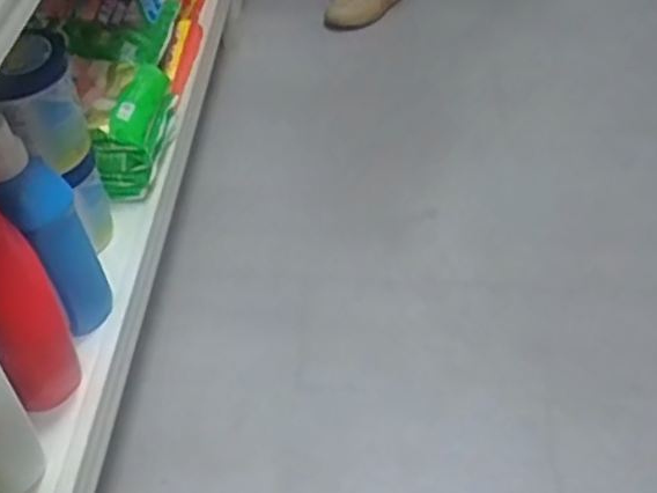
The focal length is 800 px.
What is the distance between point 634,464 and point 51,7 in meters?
1.014

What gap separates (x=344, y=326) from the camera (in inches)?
43.44

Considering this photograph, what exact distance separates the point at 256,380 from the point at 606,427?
1.458 ft

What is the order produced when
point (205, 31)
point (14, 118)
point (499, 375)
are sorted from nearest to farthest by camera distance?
1. point (14, 118)
2. point (499, 375)
3. point (205, 31)

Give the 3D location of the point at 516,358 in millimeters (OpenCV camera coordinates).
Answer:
(256, 152, 1112)

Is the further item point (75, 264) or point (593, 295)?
point (593, 295)

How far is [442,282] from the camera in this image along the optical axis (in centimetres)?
116.5

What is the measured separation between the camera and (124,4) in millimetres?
1252

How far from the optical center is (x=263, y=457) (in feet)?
3.198

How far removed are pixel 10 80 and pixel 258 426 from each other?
1.635ft

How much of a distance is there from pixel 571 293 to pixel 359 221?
1.095ft

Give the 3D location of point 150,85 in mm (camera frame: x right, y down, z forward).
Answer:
(-240, -219, 1078)

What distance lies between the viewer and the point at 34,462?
75.9 cm

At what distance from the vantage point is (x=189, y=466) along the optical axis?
0.955 meters

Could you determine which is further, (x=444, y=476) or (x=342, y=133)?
(x=342, y=133)

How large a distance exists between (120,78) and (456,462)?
65.7 centimetres

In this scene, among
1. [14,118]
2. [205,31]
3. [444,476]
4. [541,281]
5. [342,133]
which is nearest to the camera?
[14,118]

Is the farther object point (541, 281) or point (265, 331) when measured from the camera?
point (541, 281)

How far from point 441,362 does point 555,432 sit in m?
0.169

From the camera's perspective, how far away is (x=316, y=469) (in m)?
0.973

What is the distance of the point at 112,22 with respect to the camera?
4.010 feet

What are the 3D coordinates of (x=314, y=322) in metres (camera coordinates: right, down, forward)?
(-0.020, 0.104, 1.108)

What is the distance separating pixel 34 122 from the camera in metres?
0.846
